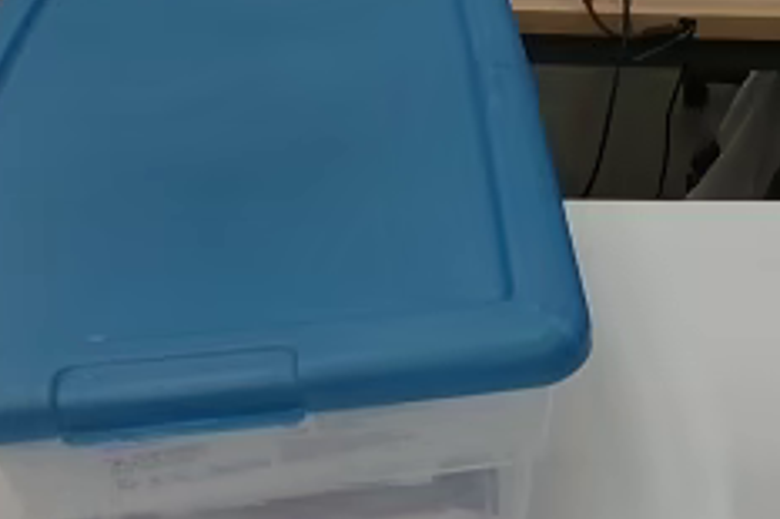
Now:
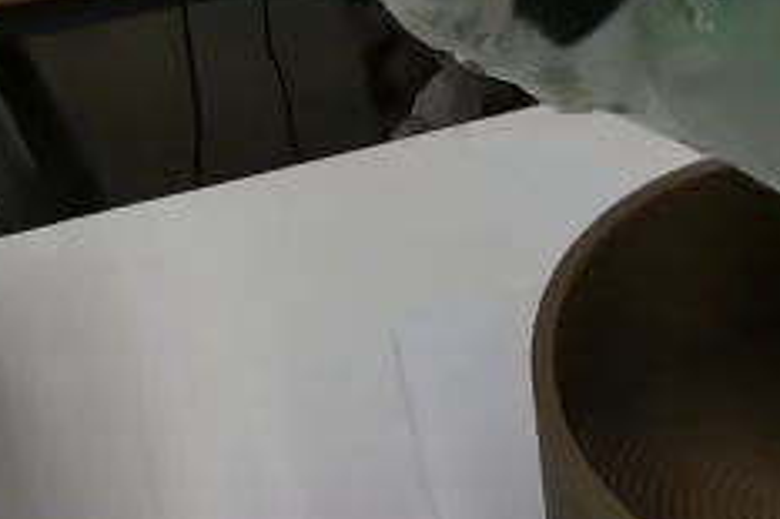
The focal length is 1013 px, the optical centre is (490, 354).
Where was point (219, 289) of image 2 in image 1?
[671, 277]
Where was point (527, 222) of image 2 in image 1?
out of view
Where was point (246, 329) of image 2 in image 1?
[691, 312]
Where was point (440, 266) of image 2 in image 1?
out of view
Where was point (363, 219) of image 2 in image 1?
out of view
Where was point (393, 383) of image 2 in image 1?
out of view
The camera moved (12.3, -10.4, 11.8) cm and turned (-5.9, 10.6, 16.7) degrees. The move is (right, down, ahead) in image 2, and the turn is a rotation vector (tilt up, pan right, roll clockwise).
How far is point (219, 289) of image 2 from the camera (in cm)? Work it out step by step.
In image 1: (671, 277)
Lens distortion: small
With the camera's turn undone = (671, 277) rotated by (5.9, -10.6, -16.7) degrees = (441, 152)
Parallax in x = 441 - 219 = 222 px
Pixels from centre = 441 - 490 = -49 px
Depth = (focal length · move right - pixels from centre · move ahead) / parallax = (1013 · 12.3 - (-49) · 11.8) / 222 = (12459.9 - (-578.2)) / 222 = 13038.1 / 222 = 58.7 cm
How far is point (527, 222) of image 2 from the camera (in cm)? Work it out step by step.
In image 1: out of view, so can't triangulate
Estimated depth ≈ 60.7 cm
